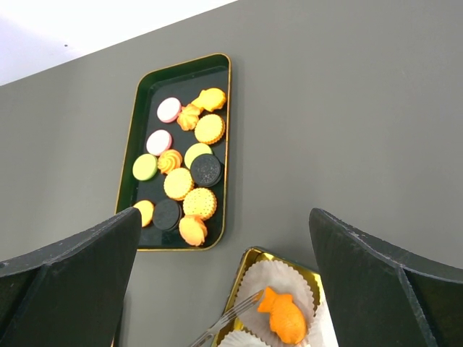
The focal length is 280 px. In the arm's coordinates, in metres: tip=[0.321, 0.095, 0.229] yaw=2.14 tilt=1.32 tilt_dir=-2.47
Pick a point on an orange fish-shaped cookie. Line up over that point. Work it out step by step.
Orange fish-shaped cookie: pixel (288, 323)
Going straight down, the gripper lands at: (289, 258)
Offset right in the picture ≈ -0.009 m
Offset up in the picture ≈ -0.062 m
Picture right, in the arm's axes = (cos(yaw), sin(yaw)) = (cos(2.14), sin(2.14)) = (-0.539, 0.842)
Picture up, in the arm's axes = (-sin(yaw), cos(yaw)) = (-0.842, -0.539)
Move = offset right · picture right + offset up · picture up = -0.009 · (-0.539, 0.842) + (-0.062) · (-0.842, -0.539) = (0.057, 0.026) m
New position = tip + move = (0.321, 0.095) + (0.057, 0.026) = (0.378, 0.121) m
Length of the move = √(0.057² + 0.026²) = 0.063 m
Lined up to begin with (within 0.02 m)? 0.063 ≥ 0.02, so no
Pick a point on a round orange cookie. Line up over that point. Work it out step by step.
Round orange cookie: pixel (200, 202)
Going straight down, the gripper lands at: (289, 258)
Offset right in the picture ≈ -0.118 m
Offset up in the picture ≈ 0.083 m
Picture right, in the arm's axes = (cos(yaw), sin(yaw)) = (cos(2.14), sin(2.14)) = (-0.539, 0.842)
Picture up, in the arm's axes = (-sin(yaw), cos(yaw)) = (-0.842, -0.539)
Move = offset right · picture right + offset up · picture up = -0.118 · (-0.539, 0.842) + 0.083 · (-0.842, -0.539) = (-0.006, -0.144) m
New position = tip + move = (0.321, 0.095) + (-0.006, -0.144) = (0.315, -0.049) m
Length of the move = √((-0.006)² + (-0.144)²) = 0.144 m
Lined up to begin with (within 0.02 m)? 0.144 ≥ 0.02, so no
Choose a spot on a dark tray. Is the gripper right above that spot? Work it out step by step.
Dark tray: pixel (182, 81)
Going straight down, the gripper lands at: (289, 258)
Offset right in the picture ≈ -0.165 m
Offset up in the picture ≈ 0.314 m
Picture right, in the arm's axes = (cos(yaw), sin(yaw)) = (cos(2.14), sin(2.14)) = (-0.539, 0.842)
Picture up, in the arm's axes = (-sin(yaw), cos(yaw)) = (-0.842, -0.539)
Move = offset right · picture right + offset up · picture up = -0.165 · (-0.539, 0.842) + 0.314 · (-0.842, -0.539) = (-0.175, -0.308) m
New position = tip + move = (0.321, 0.095) + (-0.175, -0.308) = (0.146, -0.213) m
Length of the move = √((-0.175)² + (-0.308)²) = 0.354 m
Lined up (within 0.02 m)? 0.354 ≥ 0.02, so no
